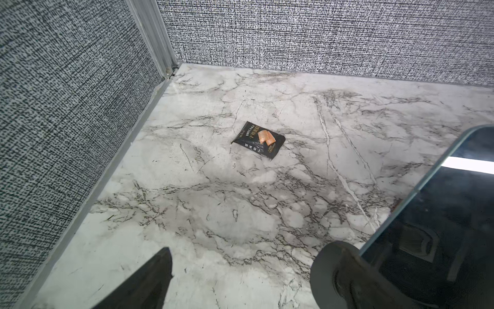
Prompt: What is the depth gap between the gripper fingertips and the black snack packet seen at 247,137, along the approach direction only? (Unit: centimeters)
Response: 20.4 centimeters.

